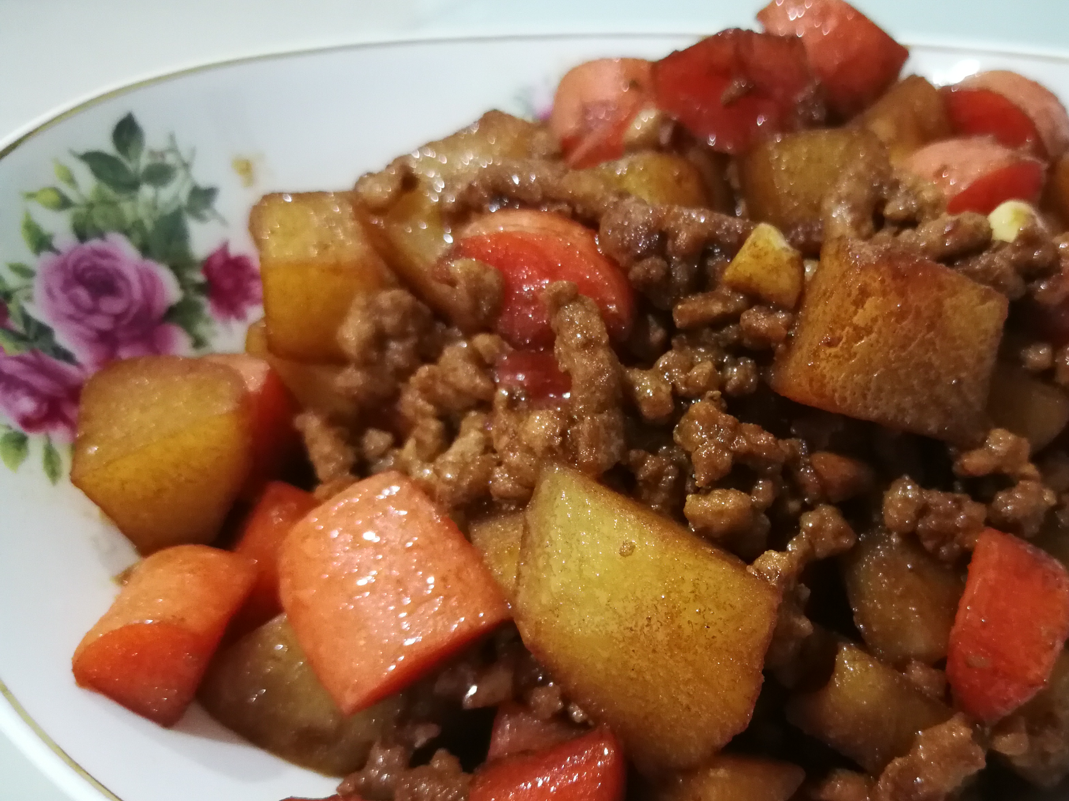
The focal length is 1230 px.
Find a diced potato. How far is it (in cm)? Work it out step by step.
Location: (640, 620)
Edge pixels: (535, 488), (735, 733)
Apparent span = sqrt((735 - 535)^2 + (733 - 488)^2) = 316 px
Actual span: about 3.9 cm
Distance from the camera = focal length * actual span / apparent span = 1230 * 3.9 / 316 = 15.2 cm
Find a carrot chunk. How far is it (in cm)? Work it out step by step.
Location: (382, 589)
Edge pixels: (358, 711), (399, 473)
Apparent span = sqrt((399 - 358)^2 + (711 - 473)^2) = 242 px
Actual span: about 3.2 cm
Distance from the camera = focal length * actual span / apparent span = 1230 * 3.2 / 242 = 16.3 cm
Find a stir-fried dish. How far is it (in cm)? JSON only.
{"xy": [696, 488], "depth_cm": 16.6}
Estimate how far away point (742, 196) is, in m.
0.197
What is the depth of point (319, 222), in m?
0.190
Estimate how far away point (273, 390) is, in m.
0.192
